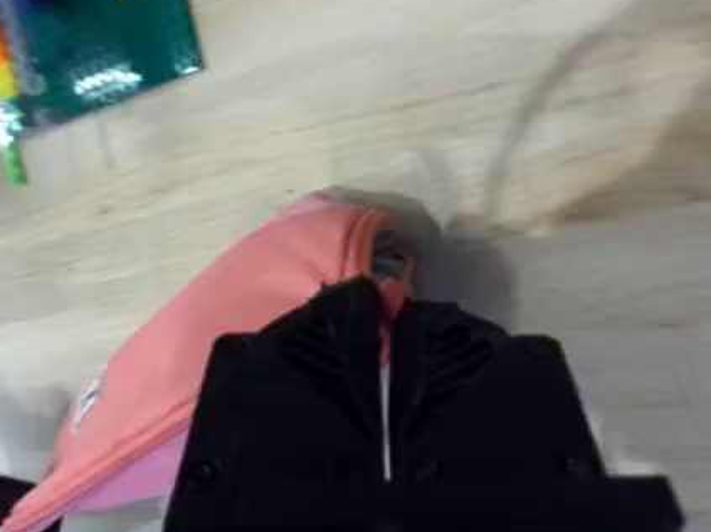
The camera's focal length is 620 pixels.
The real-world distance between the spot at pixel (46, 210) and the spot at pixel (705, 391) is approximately 37.2 cm.
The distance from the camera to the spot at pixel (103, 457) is 24.7 cm.
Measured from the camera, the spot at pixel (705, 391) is 23.1 cm away.
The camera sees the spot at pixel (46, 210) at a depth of 39.0 cm.
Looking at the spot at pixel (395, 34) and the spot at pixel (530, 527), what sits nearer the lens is the spot at pixel (530, 527).
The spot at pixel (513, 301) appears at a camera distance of 26.0 cm.
